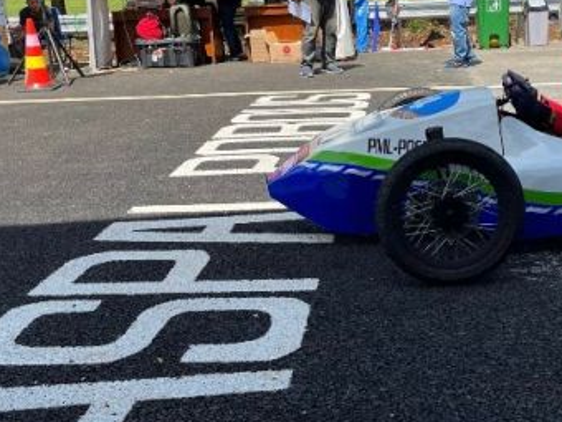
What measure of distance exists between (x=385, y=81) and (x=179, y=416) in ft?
28.3

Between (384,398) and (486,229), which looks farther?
(486,229)

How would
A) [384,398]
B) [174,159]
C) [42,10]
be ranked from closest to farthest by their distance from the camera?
[384,398] < [174,159] < [42,10]

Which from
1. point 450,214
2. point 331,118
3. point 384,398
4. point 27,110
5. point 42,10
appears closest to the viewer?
point 384,398

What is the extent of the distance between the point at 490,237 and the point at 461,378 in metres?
1.01

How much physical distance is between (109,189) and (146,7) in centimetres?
943

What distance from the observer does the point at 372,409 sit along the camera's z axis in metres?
2.68

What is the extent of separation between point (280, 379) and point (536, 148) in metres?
1.67

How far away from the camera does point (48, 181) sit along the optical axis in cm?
637

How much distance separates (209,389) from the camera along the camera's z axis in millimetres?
2908

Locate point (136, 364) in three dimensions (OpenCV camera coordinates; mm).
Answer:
(-491, 527, 3139)

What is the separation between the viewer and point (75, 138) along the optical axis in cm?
810

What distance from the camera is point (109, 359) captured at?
10.5 ft

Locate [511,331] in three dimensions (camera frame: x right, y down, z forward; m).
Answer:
(0.84, 0.44, 3.20)

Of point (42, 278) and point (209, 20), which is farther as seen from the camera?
point (209, 20)

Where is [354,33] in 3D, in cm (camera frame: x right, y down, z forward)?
(129, -309, 1567)

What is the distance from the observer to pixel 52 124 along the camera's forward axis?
8.95m

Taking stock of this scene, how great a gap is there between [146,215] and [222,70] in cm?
850

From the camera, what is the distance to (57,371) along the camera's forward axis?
3133mm

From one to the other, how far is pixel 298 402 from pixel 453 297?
1086 millimetres

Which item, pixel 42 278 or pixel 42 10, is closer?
pixel 42 278

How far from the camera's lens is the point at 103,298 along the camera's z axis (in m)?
3.83

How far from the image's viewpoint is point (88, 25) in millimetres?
14291
